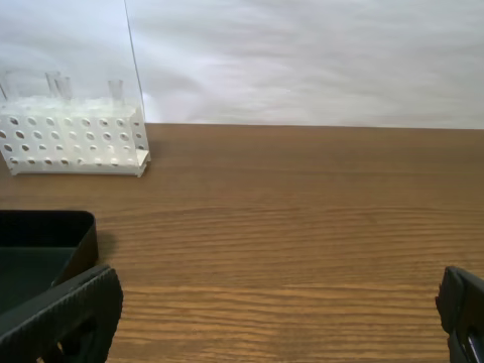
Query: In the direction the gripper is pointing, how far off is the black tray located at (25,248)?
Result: Approx. 0.19 metres
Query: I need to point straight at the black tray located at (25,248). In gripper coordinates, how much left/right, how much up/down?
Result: Left 0.26 metres; down 0.14 metres
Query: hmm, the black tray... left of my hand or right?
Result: Left
